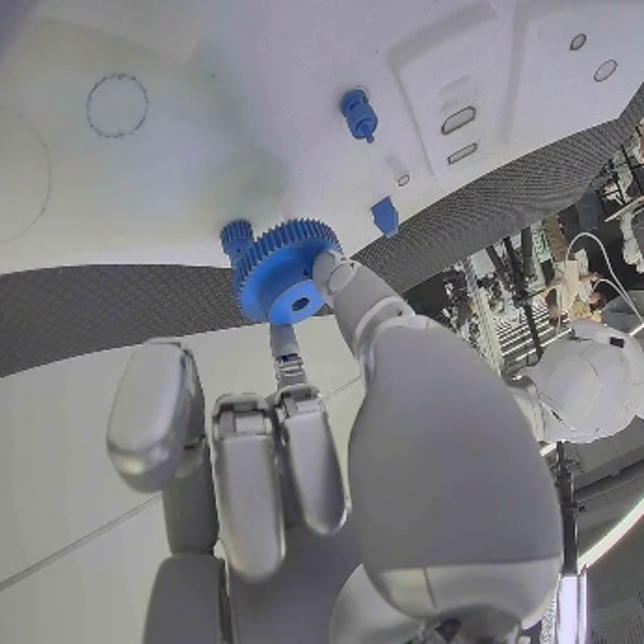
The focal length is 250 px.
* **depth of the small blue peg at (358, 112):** 0.106 meters.
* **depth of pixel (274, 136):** 0.116 meters.
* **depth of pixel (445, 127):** 0.130 meters.
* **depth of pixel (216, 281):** 0.229 meters.
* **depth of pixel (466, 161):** 0.169 meters.
